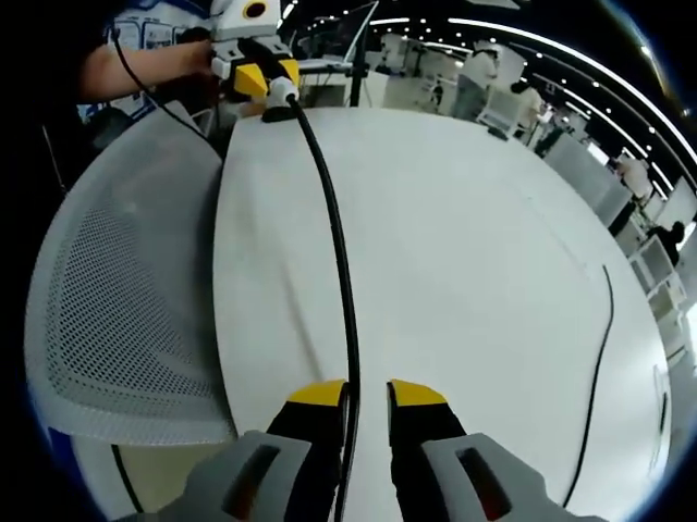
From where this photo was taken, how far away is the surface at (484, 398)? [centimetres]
16.8 centimetres

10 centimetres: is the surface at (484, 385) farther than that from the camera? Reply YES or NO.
YES

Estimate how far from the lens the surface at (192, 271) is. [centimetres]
21.1 centimetres

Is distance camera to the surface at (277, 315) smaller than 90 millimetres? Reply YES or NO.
NO

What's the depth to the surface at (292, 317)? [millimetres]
197 millimetres

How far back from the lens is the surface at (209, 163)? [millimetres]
307 millimetres

